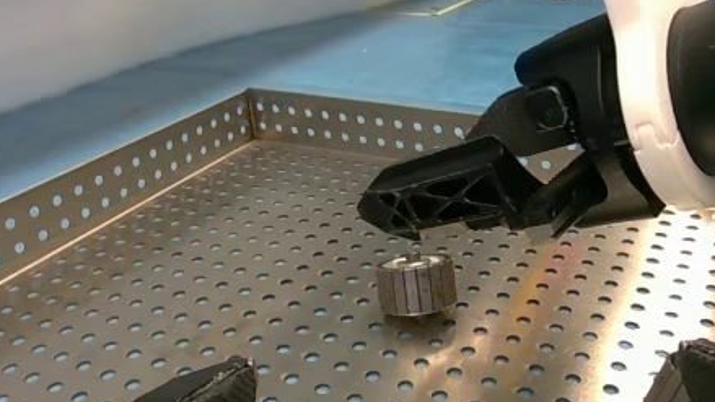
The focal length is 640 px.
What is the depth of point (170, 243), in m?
0.35
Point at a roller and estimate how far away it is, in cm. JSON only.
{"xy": [414, 285], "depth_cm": 27.3}
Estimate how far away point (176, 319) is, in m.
0.29
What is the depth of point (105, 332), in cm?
28.7
